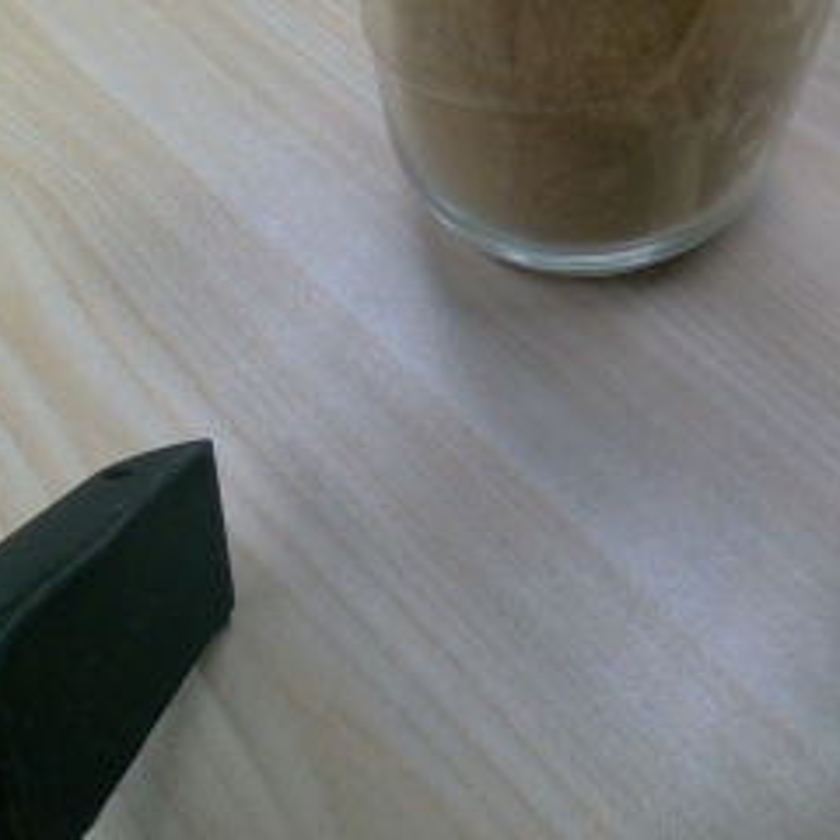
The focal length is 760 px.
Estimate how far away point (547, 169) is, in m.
0.070
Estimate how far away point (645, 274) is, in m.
0.092
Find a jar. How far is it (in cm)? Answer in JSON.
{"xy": [586, 113], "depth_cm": 6.3}
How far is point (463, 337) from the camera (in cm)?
8.8
